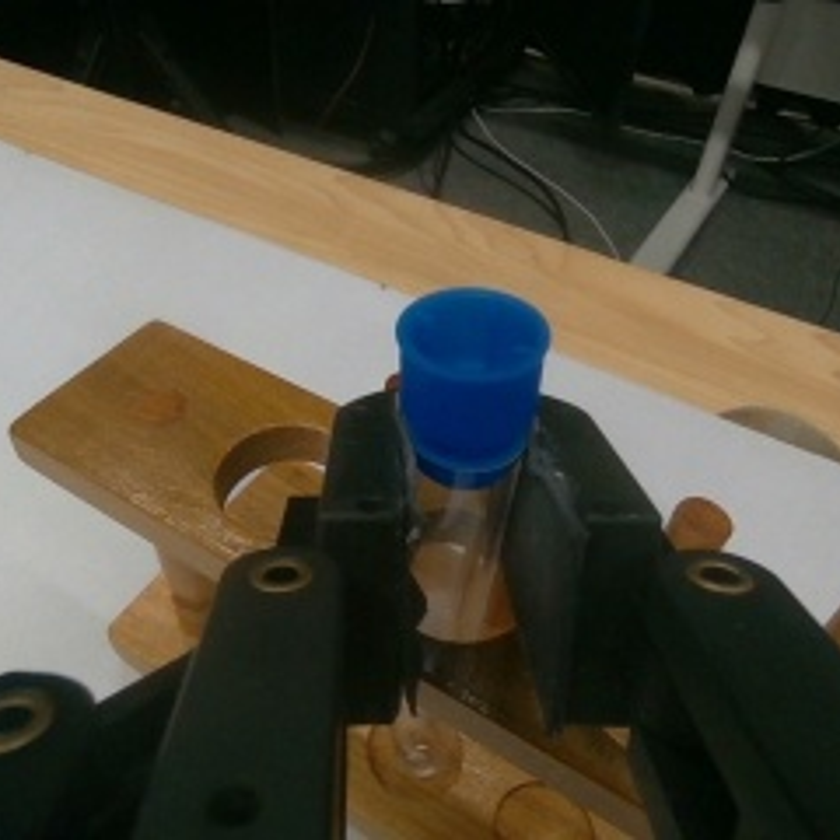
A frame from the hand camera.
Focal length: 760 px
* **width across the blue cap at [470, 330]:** 13 millimetres.
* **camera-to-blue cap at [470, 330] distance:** 73 millimetres.
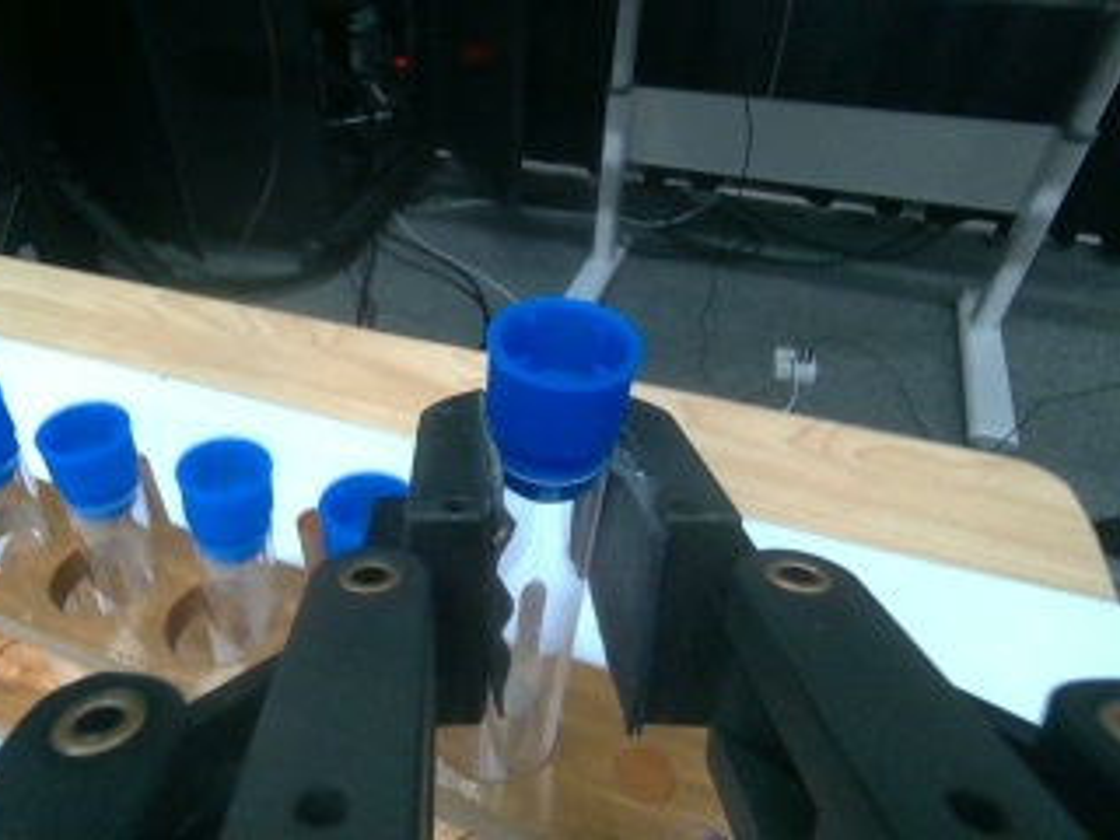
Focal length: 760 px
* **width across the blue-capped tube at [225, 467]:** 13 millimetres.
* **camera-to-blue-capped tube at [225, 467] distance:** 135 millimetres.
